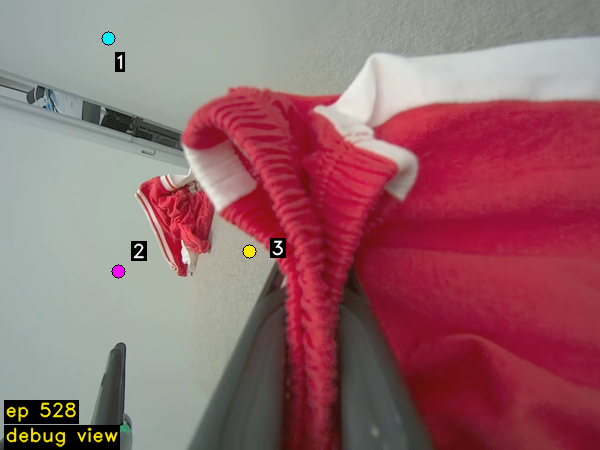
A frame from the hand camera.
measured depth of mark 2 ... 870mm
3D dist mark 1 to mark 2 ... 630mm
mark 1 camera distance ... 779mm
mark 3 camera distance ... 365mm
